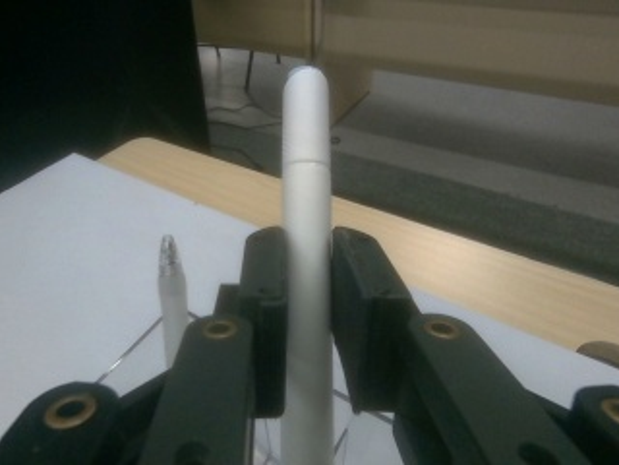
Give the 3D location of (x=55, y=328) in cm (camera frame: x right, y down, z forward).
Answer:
(-18.6, 7.0, 29.0)

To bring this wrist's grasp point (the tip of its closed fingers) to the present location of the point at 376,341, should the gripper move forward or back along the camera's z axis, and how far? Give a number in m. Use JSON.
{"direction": "back", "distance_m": 0.041}

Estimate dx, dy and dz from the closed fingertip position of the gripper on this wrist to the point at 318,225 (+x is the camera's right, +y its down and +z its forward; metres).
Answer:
(0.003, -0.008, -0.024)

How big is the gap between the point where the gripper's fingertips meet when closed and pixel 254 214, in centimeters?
31.4

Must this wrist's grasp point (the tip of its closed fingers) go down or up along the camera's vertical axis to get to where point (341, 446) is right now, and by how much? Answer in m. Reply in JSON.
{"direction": "down", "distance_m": 0.112}

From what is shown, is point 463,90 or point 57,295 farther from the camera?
point 463,90

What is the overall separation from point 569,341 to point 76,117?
3.584ft

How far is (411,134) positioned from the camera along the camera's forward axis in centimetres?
188.0

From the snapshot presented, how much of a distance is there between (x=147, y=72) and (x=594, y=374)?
119.7 centimetres

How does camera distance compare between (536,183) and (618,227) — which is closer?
(618,227)

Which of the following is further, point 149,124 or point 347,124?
point 347,124

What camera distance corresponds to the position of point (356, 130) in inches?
75.27

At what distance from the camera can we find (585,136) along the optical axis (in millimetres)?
1859

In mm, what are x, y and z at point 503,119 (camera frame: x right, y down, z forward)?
(874, -513, 1987)

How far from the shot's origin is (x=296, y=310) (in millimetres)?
92

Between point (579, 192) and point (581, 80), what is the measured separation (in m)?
0.405

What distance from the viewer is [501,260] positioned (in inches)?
14.83

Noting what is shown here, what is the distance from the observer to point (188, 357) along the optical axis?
0.188 feet

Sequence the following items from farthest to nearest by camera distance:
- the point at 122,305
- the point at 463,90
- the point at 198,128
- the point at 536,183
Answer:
the point at 463,90 → the point at 536,183 → the point at 198,128 → the point at 122,305

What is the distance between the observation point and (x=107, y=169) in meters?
0.451

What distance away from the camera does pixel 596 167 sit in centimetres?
168.4

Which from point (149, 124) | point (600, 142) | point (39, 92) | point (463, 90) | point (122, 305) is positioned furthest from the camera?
point (463, 90)

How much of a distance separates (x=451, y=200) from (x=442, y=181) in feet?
0.401

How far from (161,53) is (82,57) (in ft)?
0.789

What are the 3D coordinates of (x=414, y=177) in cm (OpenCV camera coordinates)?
(39.5, -20.9, 163.7)

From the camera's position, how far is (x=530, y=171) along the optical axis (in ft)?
5.465

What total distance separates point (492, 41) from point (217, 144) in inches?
43.38
